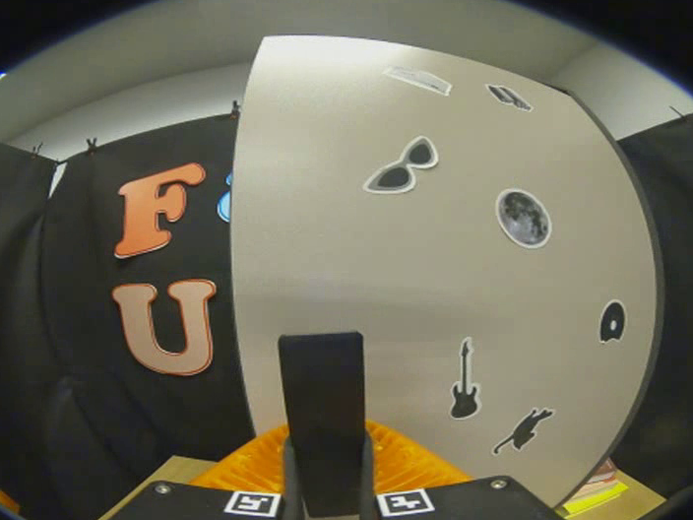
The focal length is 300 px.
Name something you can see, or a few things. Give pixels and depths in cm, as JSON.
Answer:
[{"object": "cabinet door", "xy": [423, 285], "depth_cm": 15.8}]

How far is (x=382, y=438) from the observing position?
111 millimetres

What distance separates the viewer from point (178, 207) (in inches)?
27.60

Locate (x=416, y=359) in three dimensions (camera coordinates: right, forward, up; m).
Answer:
(0.040, 0.153, -0.061)

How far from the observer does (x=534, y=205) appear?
0.170m

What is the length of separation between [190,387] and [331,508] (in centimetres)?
74.1

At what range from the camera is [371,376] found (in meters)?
0.149

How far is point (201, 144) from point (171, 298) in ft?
1.716

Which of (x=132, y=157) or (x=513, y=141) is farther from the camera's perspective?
(x=132, y=157)

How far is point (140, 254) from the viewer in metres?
0.669

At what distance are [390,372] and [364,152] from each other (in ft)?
0.471

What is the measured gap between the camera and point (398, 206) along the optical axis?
16.2 centimetres

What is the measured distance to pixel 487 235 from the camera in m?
0.165

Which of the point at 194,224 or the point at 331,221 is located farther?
the point at 194,224

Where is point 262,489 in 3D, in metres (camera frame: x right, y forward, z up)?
(-0.027, 0.066, -0.084)

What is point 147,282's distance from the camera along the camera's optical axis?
0.666 m

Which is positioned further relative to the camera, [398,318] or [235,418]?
[235,418]

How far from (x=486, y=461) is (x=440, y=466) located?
124 millimetres
